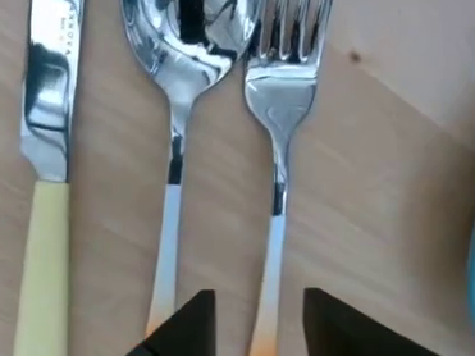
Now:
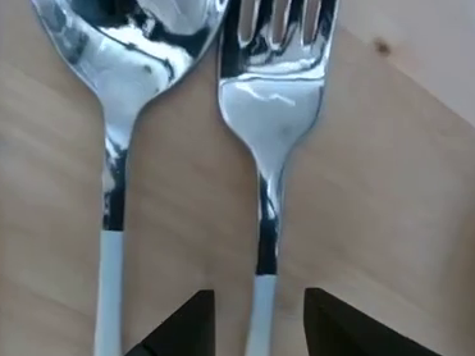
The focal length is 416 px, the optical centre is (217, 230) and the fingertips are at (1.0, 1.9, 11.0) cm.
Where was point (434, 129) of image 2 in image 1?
[392, 114]
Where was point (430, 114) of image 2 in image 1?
[389, 104]
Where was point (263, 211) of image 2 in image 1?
[276, 177]
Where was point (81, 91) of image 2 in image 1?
[153, 89]
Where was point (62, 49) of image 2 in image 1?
[144, 60]
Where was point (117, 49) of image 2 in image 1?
[186, 60]
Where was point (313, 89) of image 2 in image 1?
[308, 86]
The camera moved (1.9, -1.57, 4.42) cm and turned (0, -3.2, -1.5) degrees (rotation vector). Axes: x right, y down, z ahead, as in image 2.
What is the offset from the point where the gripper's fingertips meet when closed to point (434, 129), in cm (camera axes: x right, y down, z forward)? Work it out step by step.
Same point in image 1: (392, 114)
Lens distortion: small
Without the rotation = (392, 114) rotated by (0, 3.2, 1.5) degrees = (423, 116)
Parallax in y = 116 − 129 = -13 px
Pixels from centre = 116 − 230 = -114 px
Depth = (focal length × move down − pixels from centre × move ahead) ÷ parallax = (416 × (-1.57) − (-114) × 4.42) ÷ (-13) = (-653.12 − (-503.88)) ÷ (-13) = -149.24 ÷ (-13) = 11.5 cm
Right of the camera = (x − centre x) × depth ÷ focal length = (434 − 217) × 11.5 ÷ 416 = 6.0 cm
Down from the camera = (y − centre y) × depth ÷ focal length = (129 − 230) × 11.5 ÷ 416 = -2.8 cm
Offset = (right, down, depth) − fingertips = (6.0, -2.8, 11.5) − (1.0, 1.9, 11.0) = (5.0, -4.7, 0.5) cm
If I closed now, would that point be between the fingertips? no
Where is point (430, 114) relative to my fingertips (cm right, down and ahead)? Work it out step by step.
Same point in image 1: (389, 104)
Lens distortion: small
Without the rotation = (389, 104) rotated by (0, 3.2, 1.5) degrees = (420, 106)
Parallax in x = 420 − 430 = -10 px
Pixels from centre = 420 − 217 = 203 px
Depth = (focal length × move right − pixels from centre × move ahead) ÷ parallax = (416 × 1.9 − 203 × 4.42) ÷ (-10) = (790.4 − 897.26) ÷ (-10) = -106.86 ÷ (-10) = 10.7 cm
Right of the camera = (x − centre x) × depth ÷ focal length = (430 − 217) × 10.7 ÷ 416 = 5.5 cm
Down from the camera = (y − centre y) × depth ÷ focal length = (114 − 230) × 10.7 ÷ 416 = -3.0 cm
Offset = (right, down, depth) − fingertips = (5.5, -3.0, 10.7) − (1.0, 1.9, 11.0) = (4.5, -4.9, -0.3) cm
If I closed now, would that point be between the fingertips? no
